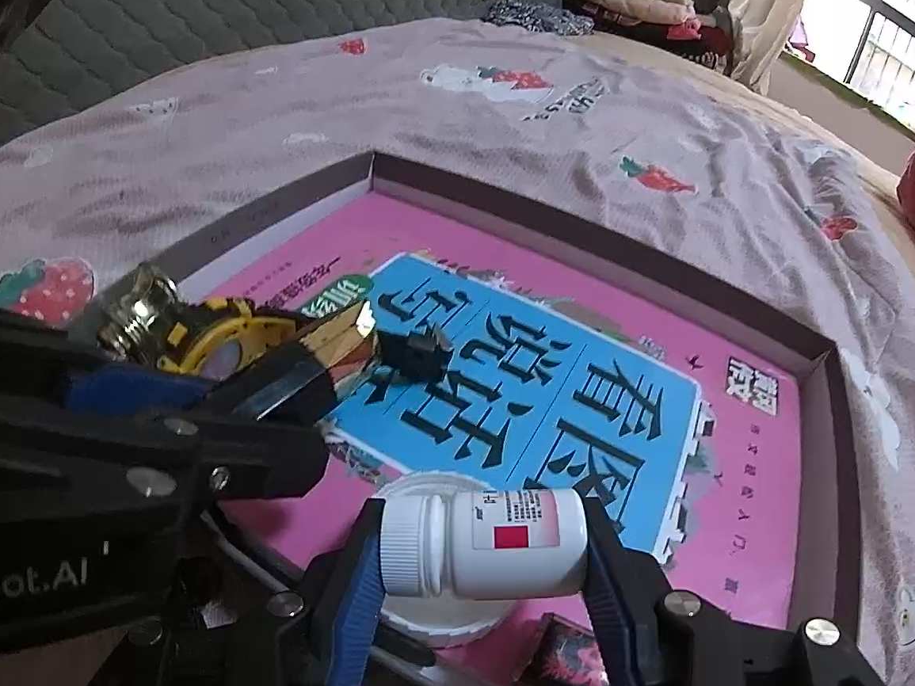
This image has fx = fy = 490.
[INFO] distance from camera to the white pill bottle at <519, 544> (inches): 4.0
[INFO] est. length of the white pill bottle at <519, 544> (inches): 1.8
